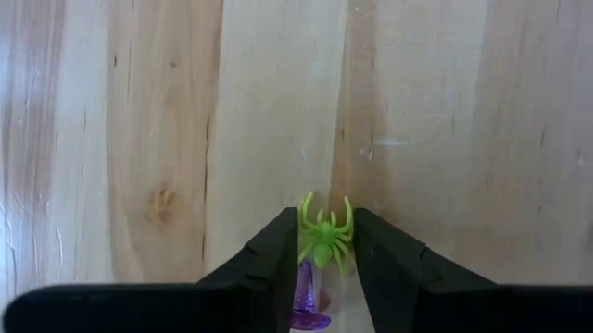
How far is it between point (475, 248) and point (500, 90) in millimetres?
55

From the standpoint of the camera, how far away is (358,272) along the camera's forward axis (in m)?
0.108

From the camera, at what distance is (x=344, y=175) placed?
0.347 feet

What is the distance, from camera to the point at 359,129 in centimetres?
10.4

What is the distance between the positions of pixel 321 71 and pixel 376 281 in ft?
0.225

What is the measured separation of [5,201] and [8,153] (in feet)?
0.065

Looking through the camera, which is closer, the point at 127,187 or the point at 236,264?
the point at 236,264

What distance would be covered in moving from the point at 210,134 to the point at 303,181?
38 mm

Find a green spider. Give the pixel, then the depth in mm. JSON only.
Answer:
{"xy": [322, 229], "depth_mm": 106}

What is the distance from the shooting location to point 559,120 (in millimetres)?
97

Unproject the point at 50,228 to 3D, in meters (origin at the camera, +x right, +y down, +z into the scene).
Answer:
(-0.099, 0.024, 0.119)

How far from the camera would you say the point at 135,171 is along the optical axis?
4.43 inches

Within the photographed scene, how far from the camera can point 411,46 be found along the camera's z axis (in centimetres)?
9.9

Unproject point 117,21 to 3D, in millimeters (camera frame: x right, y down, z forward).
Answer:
(-65, -53, 106)

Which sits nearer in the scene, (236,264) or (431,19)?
(236,264)

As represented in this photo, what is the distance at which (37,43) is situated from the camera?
11.0 centimetres

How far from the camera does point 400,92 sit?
10.1cm

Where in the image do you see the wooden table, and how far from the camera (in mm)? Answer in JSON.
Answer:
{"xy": [139, 139], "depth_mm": 111}

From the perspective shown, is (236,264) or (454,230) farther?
(454,230)
